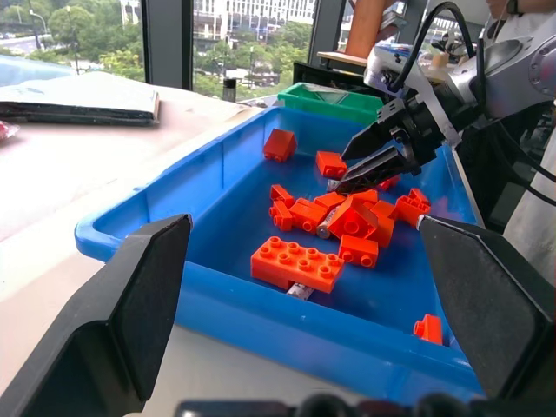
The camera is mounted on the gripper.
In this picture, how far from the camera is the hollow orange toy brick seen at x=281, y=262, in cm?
23.5 cm

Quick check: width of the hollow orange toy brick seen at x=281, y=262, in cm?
2.9 cm

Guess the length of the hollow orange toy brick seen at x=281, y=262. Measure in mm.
60 mm

